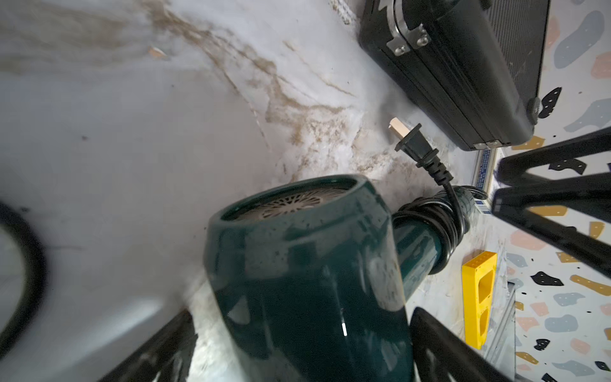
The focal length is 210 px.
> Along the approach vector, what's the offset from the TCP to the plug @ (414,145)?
Approx. 9.0 cm.
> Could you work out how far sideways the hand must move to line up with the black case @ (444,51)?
It comes to 8.9 cm to the right.
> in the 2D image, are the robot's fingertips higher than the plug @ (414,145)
No.
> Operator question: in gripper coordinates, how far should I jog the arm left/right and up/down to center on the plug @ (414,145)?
Go 8.0 cm to the right and 5.1 cm up.
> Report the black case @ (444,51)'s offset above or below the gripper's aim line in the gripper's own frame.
It's 10.5 cm up.
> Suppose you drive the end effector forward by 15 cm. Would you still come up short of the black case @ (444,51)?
No.
